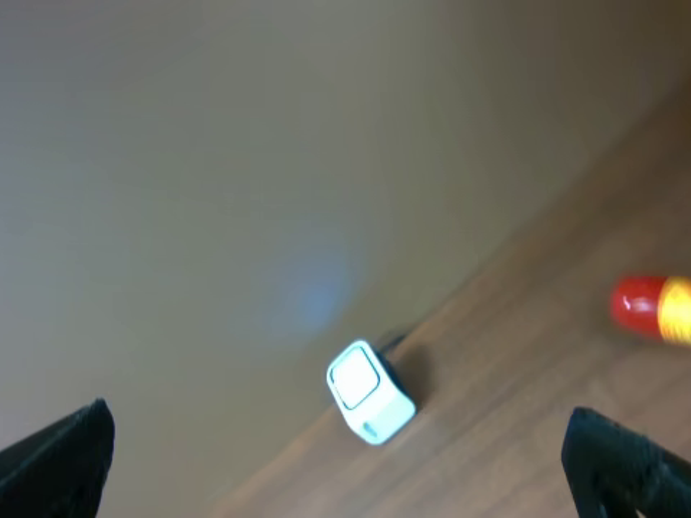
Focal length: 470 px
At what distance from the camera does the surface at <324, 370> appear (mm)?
794 millimetres.
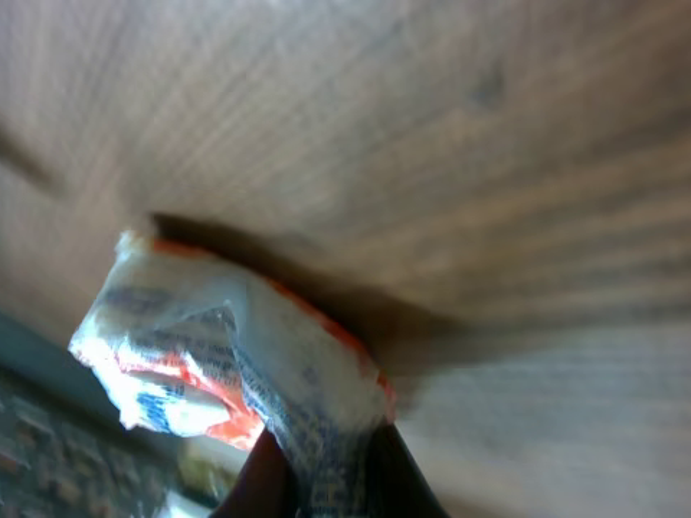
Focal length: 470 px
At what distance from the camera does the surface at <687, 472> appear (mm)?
80 millimetres.
